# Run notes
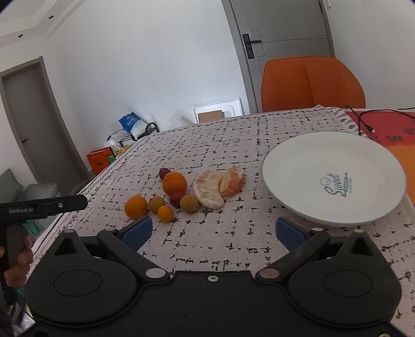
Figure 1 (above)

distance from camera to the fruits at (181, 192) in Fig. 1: 0.30 metres
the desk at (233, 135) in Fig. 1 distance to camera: 0.46 metres
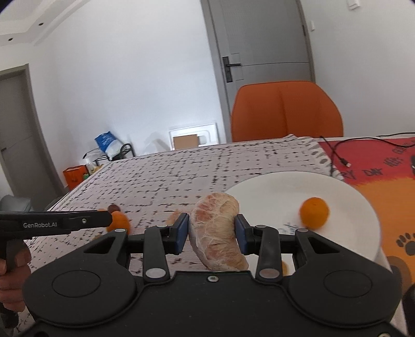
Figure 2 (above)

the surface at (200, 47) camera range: 1.44 metres
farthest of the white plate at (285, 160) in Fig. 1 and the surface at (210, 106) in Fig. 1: the surface at (210, 106) in Fig. 1
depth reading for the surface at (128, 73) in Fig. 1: 1.74 metres
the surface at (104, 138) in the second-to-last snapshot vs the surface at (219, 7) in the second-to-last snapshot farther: the surface at (104, 138) in the second-to-last snapshot
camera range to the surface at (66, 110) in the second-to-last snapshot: 2.05 metres
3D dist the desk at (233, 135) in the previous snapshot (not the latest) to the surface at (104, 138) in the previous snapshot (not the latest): 2.37 metres
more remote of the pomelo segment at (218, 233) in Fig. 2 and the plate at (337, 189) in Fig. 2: the plate
